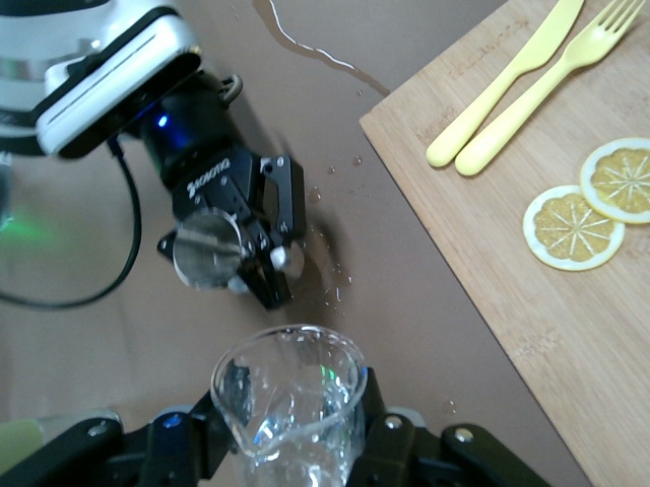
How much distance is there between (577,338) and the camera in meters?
0.249

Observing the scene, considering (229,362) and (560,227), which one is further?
(560,227)

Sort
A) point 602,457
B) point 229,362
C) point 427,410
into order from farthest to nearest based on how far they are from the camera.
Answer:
point 427,410, point 602,457, point 229,362

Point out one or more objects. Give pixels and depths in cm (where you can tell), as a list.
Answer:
- metal cup (208, 252): 23.8 cm
- beaker (289, 390)

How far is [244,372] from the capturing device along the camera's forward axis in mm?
147

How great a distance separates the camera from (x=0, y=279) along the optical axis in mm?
654

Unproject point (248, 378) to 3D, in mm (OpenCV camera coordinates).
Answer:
(-30, 50, 148)

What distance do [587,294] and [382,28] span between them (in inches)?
11.98

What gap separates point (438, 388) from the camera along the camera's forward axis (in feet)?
0.978

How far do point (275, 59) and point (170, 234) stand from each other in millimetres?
282

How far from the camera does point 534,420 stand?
0.265 meters

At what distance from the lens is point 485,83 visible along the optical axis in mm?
309

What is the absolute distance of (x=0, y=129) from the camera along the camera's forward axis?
257 mm

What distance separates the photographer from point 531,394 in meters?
0.264

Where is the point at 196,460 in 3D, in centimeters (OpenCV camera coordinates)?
(-3.0, 4.9, 8.9)

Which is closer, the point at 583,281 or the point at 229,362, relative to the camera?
the point at 229,362

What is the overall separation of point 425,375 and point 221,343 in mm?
211

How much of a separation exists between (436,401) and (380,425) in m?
0.207
